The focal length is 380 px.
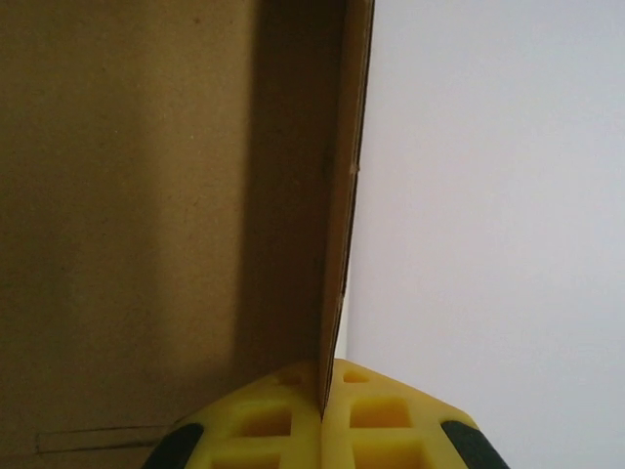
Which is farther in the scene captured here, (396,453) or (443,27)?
(443,27)

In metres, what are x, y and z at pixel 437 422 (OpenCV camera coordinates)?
(0.020, 0.031, 0.063)

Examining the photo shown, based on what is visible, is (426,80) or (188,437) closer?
(188,437)

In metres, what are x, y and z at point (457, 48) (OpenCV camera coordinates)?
(0.168, -0.217, 0.444)

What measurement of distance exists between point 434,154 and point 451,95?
0.072m

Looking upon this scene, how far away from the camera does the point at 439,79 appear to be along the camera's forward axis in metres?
0.459

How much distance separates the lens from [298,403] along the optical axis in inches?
2.77

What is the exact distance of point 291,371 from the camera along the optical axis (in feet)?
0.272

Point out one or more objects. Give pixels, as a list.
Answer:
- brown cardboard paper box [146, 195]
- white table [487, 195]

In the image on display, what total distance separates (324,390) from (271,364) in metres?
0.041

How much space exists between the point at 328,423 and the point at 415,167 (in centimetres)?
45.6

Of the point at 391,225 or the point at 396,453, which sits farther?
the point at 391,225

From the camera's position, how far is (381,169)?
503 mm

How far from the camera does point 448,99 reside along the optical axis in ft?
1.503

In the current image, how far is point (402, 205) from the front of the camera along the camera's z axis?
0.498m

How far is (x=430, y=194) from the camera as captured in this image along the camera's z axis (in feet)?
1.580

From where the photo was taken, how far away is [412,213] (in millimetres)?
494
